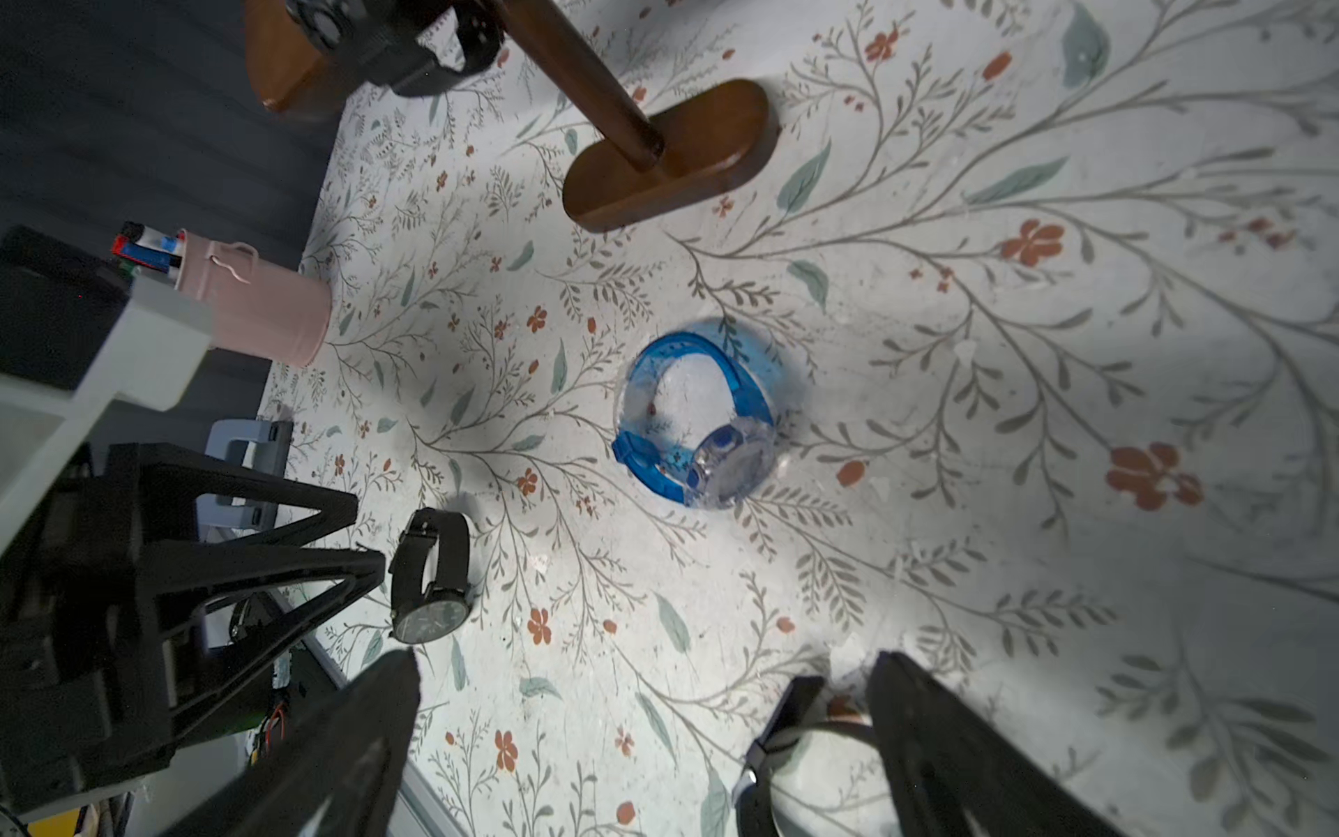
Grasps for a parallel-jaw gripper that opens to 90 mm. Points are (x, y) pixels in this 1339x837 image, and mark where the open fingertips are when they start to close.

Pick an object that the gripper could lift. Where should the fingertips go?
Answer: [[663, 518], [727, 322]]

